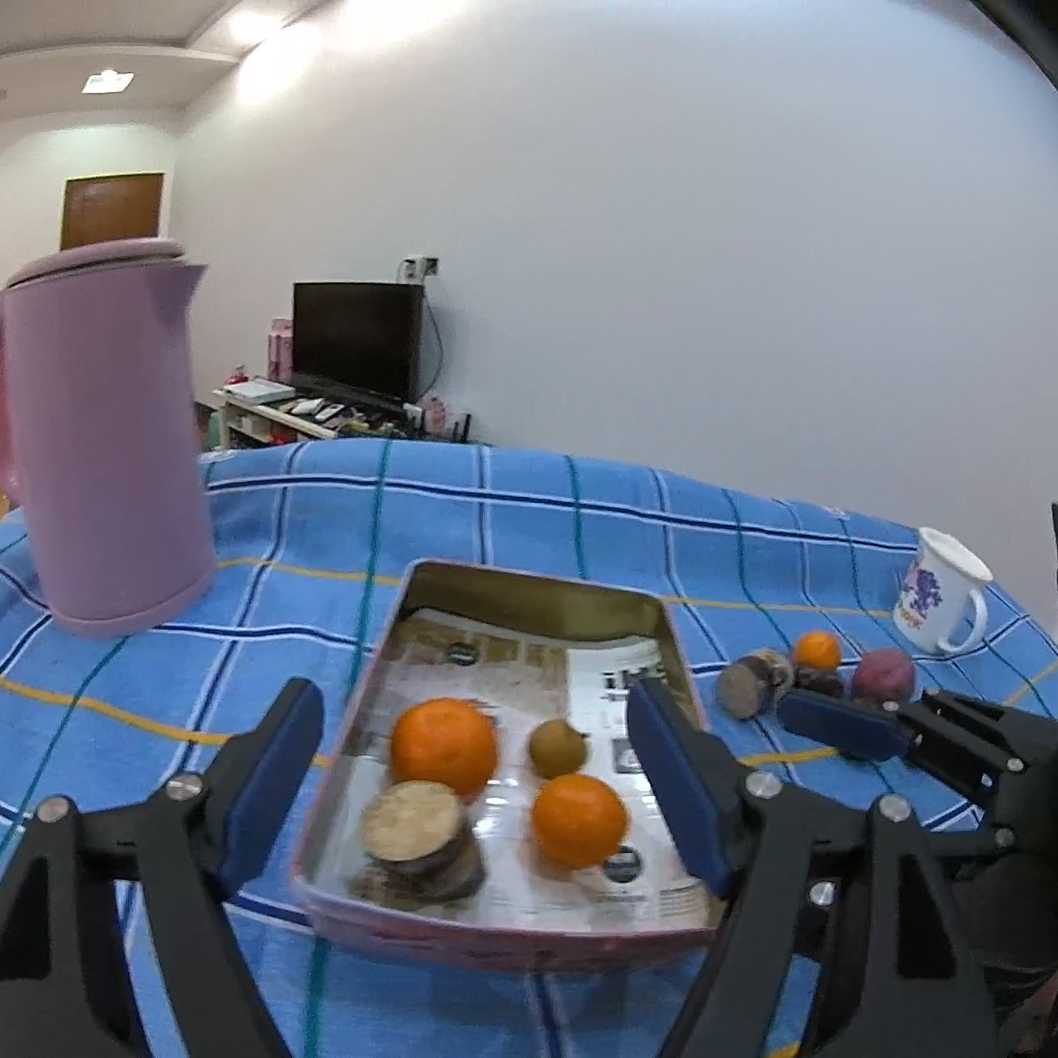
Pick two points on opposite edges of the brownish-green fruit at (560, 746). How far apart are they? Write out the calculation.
Real span ~ 2.7 cm
Edges: (528, 756), (587, 738)
Span in pixels = sqrt((587 - 528)**2 + (756 - 738)**2) = 62 px
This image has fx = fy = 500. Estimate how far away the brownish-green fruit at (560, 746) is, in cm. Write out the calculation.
Distance from the camera = focal length * real span / span in pixels = 500 * 2.7 / 62 = 21.8 cm
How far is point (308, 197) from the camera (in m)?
1.854
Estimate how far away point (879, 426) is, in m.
0.938
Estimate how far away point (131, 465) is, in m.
0.227
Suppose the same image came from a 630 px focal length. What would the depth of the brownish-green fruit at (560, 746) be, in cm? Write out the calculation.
Distance from the camera = focal length * real span / span in pixels = 630 * 2.7 / 62 = 27.4 cm
